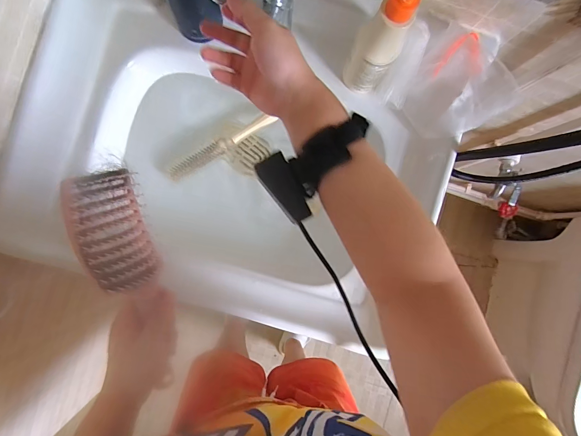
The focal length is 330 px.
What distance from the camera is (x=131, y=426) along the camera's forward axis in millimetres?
307

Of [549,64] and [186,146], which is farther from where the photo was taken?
[186,146]

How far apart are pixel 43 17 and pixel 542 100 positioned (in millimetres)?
742

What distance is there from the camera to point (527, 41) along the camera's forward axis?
0.429m

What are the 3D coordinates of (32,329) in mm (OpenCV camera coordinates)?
(-480, 208, 609)

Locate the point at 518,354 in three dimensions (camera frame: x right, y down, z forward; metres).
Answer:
(0.709, 0.425, 1.007)

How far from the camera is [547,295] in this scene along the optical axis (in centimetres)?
93.5

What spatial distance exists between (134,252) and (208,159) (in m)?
0.250

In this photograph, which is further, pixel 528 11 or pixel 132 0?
pixel 132 0

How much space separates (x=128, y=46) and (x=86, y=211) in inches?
12.56

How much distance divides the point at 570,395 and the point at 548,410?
9.1 centimetres

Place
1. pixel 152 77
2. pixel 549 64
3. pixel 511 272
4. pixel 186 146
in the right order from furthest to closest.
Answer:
pixel 511 272 → pixel 186 146 → pixel 152 77 → pixel 549 64

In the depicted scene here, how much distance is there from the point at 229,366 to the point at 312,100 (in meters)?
0.559

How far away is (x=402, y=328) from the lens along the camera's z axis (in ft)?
0.787

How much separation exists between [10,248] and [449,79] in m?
0.666

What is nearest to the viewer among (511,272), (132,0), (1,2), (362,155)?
(362,155)

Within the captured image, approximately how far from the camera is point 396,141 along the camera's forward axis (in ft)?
1.585

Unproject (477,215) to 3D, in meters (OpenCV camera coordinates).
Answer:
(0.653, -0.008, 1.141)

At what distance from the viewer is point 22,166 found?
0.456 meters

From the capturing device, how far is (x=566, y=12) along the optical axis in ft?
1.222

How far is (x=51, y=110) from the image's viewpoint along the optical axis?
0.469 m

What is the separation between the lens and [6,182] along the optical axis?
0.443 m

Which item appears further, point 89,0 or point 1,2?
point 89,0
